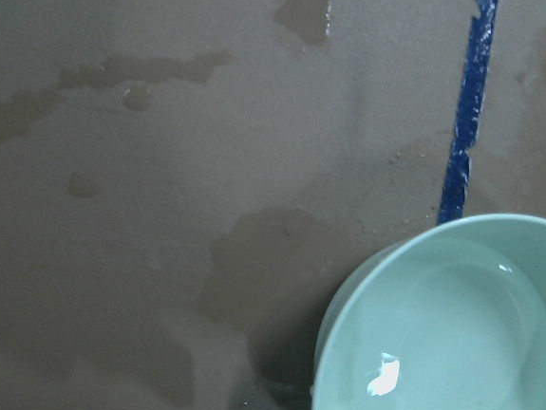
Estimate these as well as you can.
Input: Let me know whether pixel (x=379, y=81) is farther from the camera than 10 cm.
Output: Yes.
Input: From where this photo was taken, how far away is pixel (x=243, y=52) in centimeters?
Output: 17.0
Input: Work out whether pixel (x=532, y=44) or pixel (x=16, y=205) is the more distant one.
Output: pixel (x=532, y=44)
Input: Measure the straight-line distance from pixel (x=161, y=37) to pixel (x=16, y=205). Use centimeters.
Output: 8.1
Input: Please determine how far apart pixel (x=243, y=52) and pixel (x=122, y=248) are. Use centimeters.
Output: 8.7
